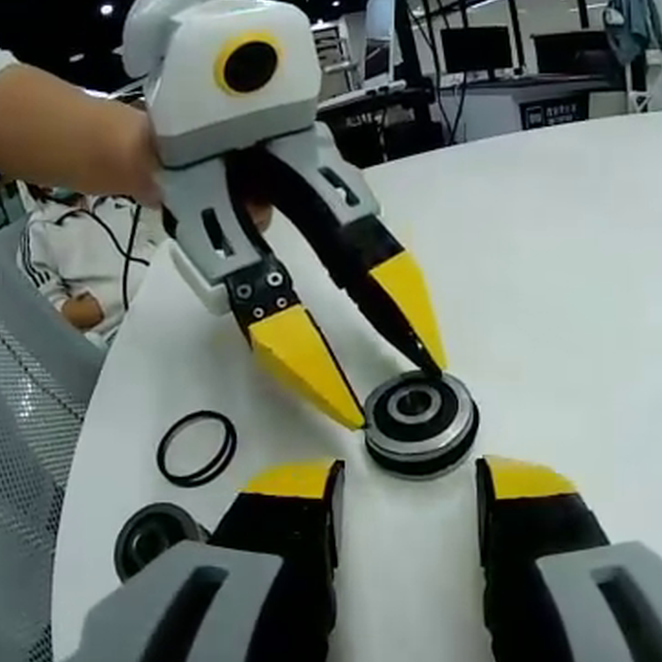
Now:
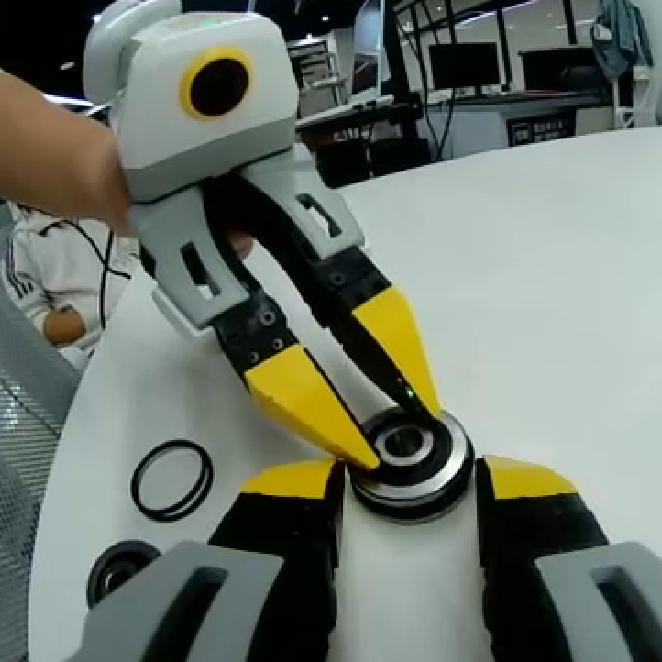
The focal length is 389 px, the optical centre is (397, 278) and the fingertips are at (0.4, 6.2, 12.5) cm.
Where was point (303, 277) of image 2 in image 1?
[322, 242]
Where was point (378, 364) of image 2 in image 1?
[390, 318]
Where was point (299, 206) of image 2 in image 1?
[321, 178]
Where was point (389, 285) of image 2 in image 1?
[403, 249]
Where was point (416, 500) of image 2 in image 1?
[423, 455]
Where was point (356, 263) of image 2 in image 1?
[373, 229]
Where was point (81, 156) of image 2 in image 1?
[107, 135]
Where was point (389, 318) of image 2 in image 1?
[402, 278]
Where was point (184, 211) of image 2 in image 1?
[208, 179]
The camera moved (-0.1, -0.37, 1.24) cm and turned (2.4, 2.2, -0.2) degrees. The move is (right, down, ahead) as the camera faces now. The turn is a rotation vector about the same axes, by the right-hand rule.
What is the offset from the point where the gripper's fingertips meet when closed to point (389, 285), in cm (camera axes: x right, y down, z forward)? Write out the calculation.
Same point in image 1: (403, 249)
Lens distortion: too large to triangulate
Depth ≈ 13.9 cm
Right of the camera = (x - centre x) * depth / focal length = (389 - 397) * 13.9 / 389 = -0.3 cm
Down from the camera = (y - centre y) * depth / focal length = (285 - 278) * 13.9 / 389 = 0.3 cm
Offset = (right, down, depth) - fingertips = (-0.3, 0.3, 13.9) - (0.4, 6.2, 12.5) = (-0.7, -5.9, 1.4) cm
Between the fingers? no
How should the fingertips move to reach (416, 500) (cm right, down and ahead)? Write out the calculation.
Same point in image 1: (423, 455)
Lens distortion: too large to triangulate
Depth ≈ 10.5 cm
Right of the camera ≈ 0.6 cm
Down from the camera ≈ 6.8 cm
Offset = (right, down, depth) - fingertips = (0.6, 6.8, 10.5) - (0.4, 6.2, 12.5) = (0.2, 0.6, -2.0) cm
Between the fingers? yes
